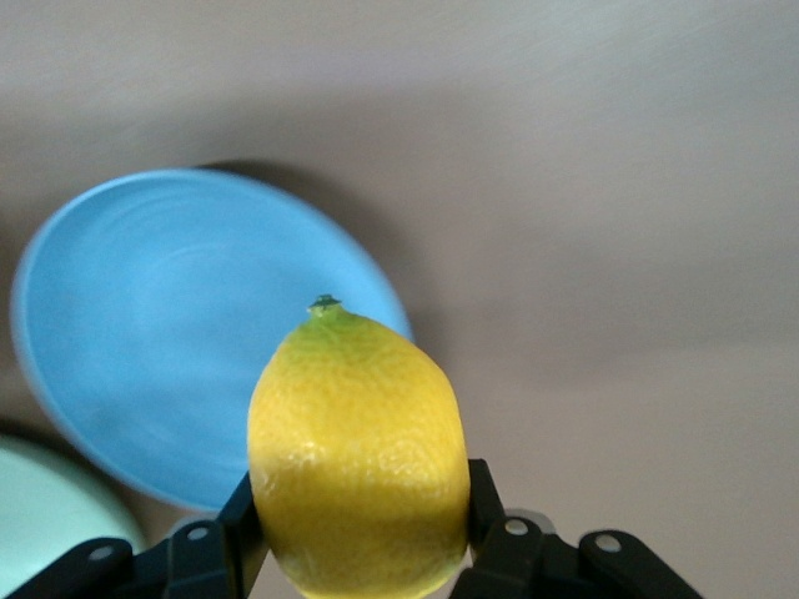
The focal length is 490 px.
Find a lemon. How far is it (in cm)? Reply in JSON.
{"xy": [356, 448], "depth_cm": 11.5}
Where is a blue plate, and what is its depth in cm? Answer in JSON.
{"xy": [162, 287], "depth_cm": 25.0}
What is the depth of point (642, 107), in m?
0.20
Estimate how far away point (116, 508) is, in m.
0.30
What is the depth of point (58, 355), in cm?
25.4
